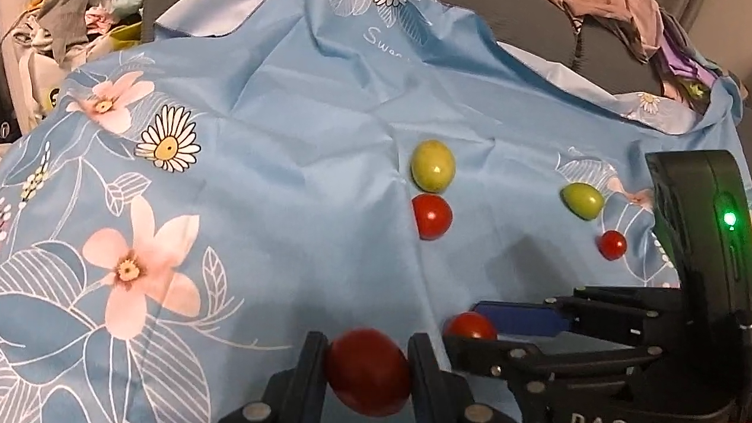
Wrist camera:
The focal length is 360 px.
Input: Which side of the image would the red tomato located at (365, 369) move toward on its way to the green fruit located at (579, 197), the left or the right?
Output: Right.
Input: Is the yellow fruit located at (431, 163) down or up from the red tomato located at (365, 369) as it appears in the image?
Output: Up.
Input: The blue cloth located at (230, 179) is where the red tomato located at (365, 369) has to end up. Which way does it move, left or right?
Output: Left.
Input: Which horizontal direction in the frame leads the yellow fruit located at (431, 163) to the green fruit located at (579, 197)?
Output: Right.
